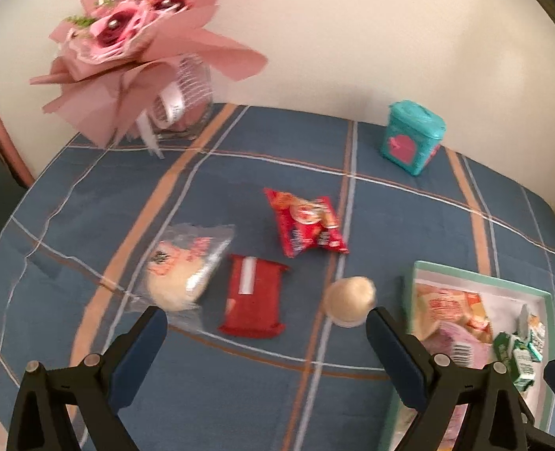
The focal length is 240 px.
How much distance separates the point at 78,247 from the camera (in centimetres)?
23.6

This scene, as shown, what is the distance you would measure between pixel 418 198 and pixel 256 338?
10.34 inches

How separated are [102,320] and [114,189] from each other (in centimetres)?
19.7

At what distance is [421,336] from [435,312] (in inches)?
0.94

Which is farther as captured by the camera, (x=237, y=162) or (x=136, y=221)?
(x=237, y=162)

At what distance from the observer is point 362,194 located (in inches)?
11.13

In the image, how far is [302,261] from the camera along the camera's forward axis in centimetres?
23.4

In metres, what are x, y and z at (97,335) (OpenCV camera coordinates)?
(-0.184, 0.110, 0.177)

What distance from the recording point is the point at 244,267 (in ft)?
0.671

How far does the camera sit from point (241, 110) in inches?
16.05

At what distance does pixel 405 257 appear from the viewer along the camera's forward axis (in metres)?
0.234

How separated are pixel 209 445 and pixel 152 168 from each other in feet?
1.140

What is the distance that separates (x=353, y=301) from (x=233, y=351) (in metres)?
0.108

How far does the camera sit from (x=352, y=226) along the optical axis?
0.255 metres

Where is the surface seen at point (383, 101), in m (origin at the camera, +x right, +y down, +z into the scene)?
(0.186, -0.216, 0.353)

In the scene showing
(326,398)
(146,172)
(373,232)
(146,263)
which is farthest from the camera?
(146,172)

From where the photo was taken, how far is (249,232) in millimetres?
251

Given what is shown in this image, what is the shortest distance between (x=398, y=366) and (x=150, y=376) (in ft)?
0.658

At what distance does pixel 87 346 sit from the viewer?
169mm

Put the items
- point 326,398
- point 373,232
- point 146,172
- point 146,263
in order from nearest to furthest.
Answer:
point 326,398 < point 146,263 < point 373,232 < point 146,172

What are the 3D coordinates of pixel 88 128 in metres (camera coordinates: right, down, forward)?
(-0.228, -0.125, 0.211)

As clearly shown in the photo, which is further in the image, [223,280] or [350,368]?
[223,280]

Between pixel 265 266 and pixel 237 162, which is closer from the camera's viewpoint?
pixel 265 266
